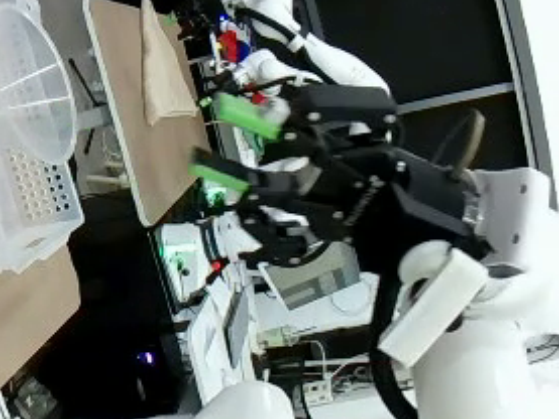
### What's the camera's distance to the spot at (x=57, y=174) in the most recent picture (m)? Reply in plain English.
Somewhere near 0.817m.

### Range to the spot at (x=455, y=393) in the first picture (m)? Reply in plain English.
About 0.519m.

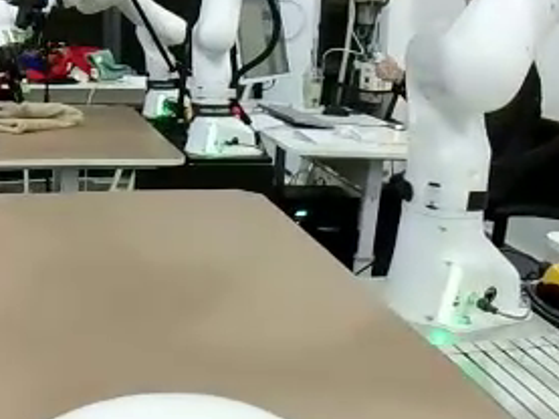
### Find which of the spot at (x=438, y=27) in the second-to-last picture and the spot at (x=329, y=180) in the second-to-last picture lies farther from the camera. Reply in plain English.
Probably the spot at (x=438, y=27) in the second-to-last picture.

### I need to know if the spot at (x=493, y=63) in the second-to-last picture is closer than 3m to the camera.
no

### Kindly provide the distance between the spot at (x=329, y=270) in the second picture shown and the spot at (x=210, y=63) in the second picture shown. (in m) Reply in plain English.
I get 1.360m.

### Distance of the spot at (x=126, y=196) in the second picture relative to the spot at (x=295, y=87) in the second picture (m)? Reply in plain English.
I get 2.266m.

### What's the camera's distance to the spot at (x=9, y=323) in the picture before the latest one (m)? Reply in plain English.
That's 0.736m.

